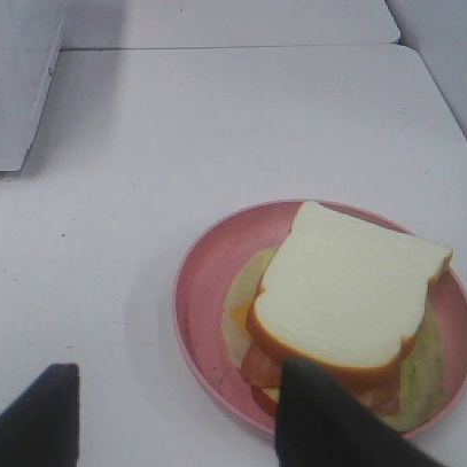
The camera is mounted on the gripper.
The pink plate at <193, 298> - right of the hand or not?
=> Yes
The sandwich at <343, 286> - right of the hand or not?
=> Yes
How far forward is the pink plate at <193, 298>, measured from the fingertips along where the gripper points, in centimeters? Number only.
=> 29.4
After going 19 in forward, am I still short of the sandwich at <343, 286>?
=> No
